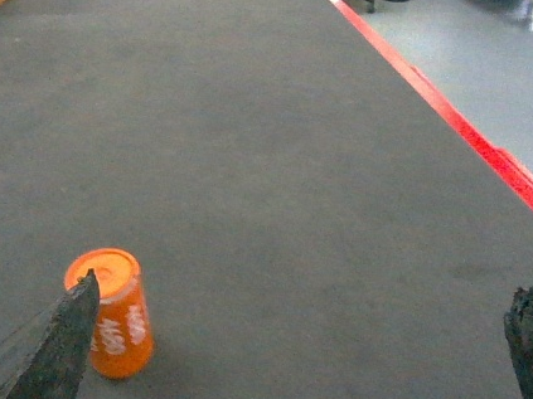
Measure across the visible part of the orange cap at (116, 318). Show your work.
Actual size ≈ 9.0 cm
Edge pixels: (94, 251), (134, 372)
Size in pixels = √((134 − 94)² + (372 − 251)²) = 127 px
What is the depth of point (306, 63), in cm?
85.1
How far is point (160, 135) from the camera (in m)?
0.640
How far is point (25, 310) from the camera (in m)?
0.398
